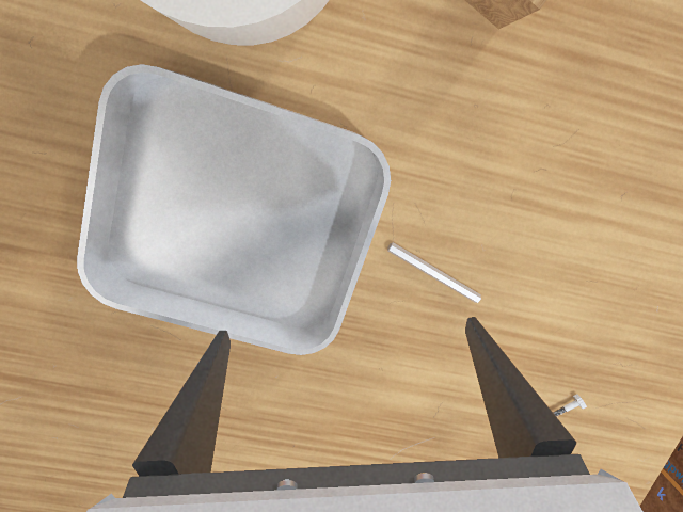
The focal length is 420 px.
**Question:** What's the camera depth reading for the bolt located at (571, 405), in m?
**Answer:** 0.287

**Question:** What's the length of the vector from the bolt located at (571, 405) to the tray located at (226, 211), in m?
**Answer:** 0.261

**Question:** What's the distance to the point at (102, 308) from the camera position, in m?
**Answer:** 0.258

**Question:** Estimate how far from the lens the tray located at (226, 211) is. I need it in m.
**Answer:** 0.239

**Question:** Is the point at (66, 342) nearer the camera than the point at (537, 45), or is it the reverse?
**Answer:** point at (537, 45)

**Question:** From the camera, how far is the point at (79, 153), in m?
**Answer:** 0.228

